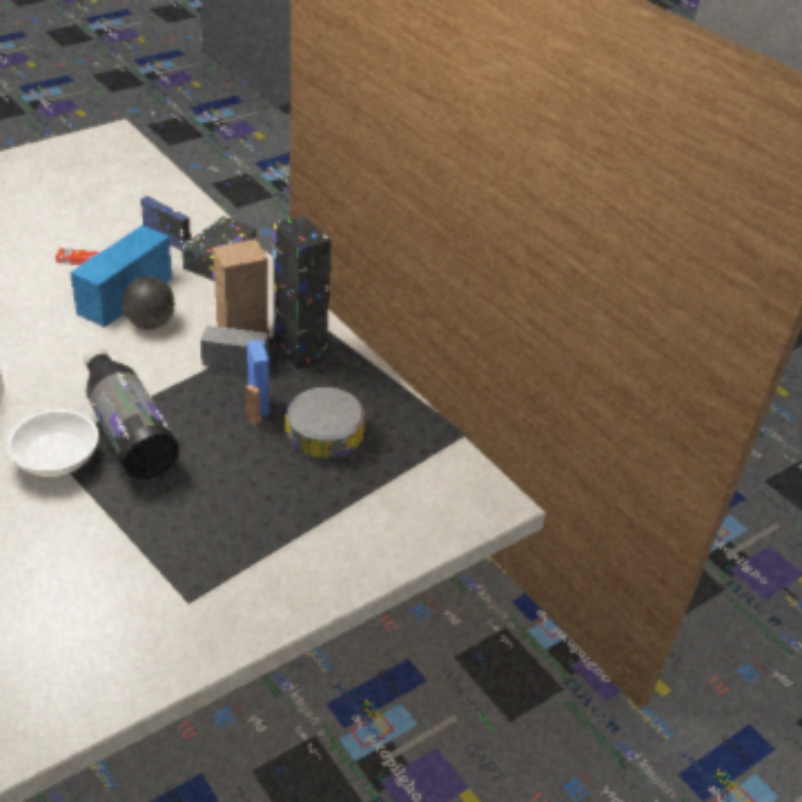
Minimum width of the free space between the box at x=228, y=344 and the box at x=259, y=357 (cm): 4
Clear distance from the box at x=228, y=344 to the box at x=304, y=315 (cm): 2
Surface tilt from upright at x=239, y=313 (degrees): 0
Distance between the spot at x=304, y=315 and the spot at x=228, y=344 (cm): 10
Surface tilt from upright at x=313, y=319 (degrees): 0
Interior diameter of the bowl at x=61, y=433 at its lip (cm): 9
